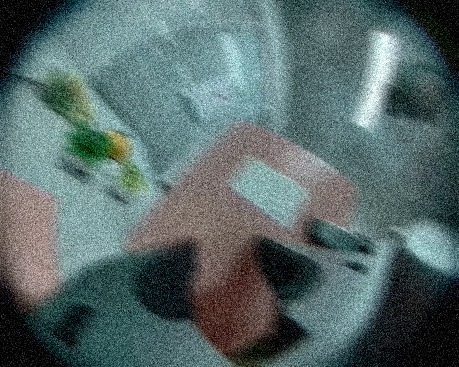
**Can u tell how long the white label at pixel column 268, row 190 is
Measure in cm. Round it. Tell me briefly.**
Approximately 6 centimeters.

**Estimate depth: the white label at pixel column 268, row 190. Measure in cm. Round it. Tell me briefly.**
Close to 9 centimeters.

